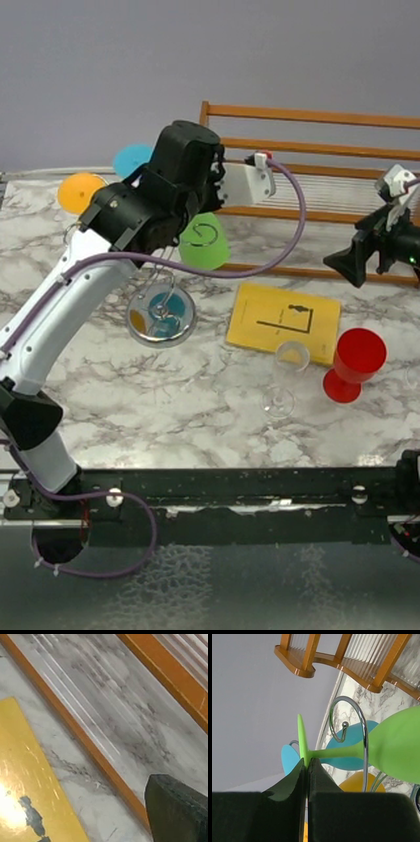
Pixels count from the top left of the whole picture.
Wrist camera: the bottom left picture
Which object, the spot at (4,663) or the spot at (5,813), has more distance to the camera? The spot at (4,663).
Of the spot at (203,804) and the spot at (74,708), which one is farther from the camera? The spot at (74,708).
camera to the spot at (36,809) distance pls 387 mm.
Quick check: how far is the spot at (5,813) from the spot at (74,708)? 142 mm.
